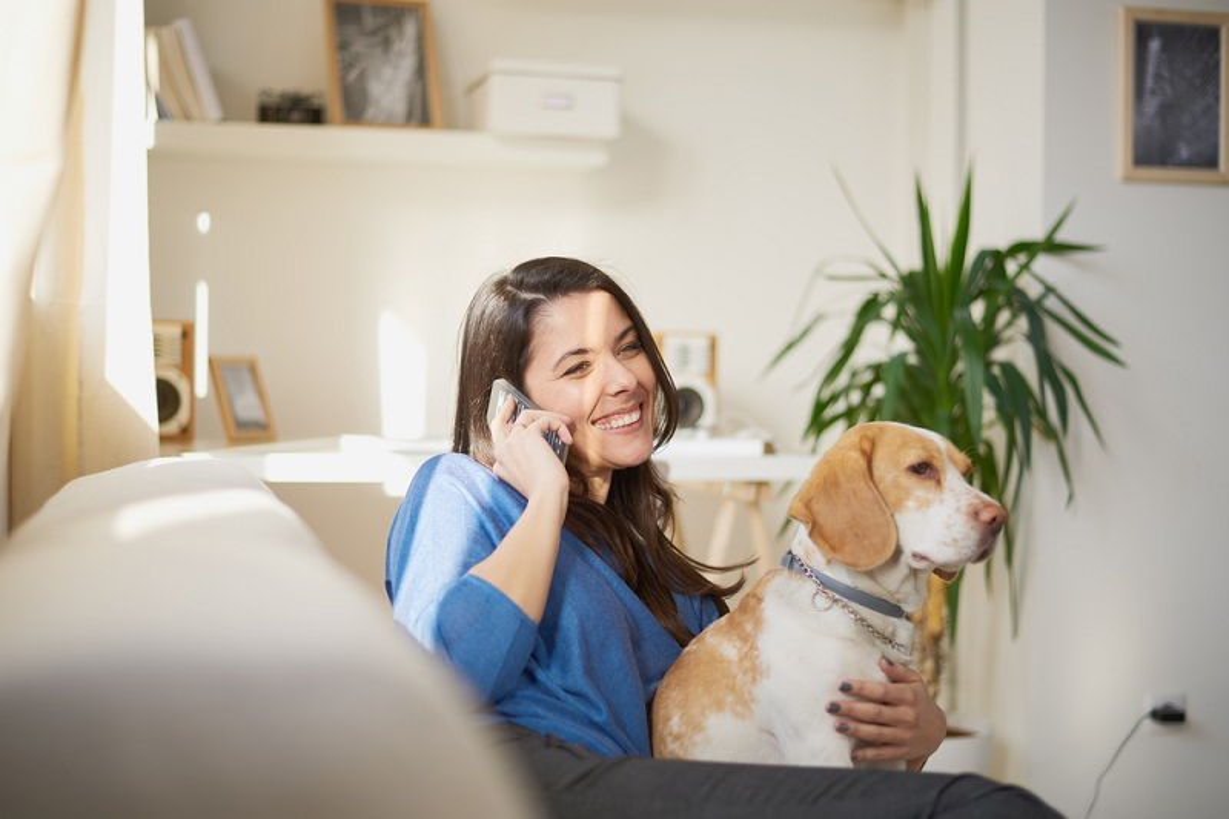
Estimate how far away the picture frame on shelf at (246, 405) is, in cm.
361.7
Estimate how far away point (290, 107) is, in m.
3.670
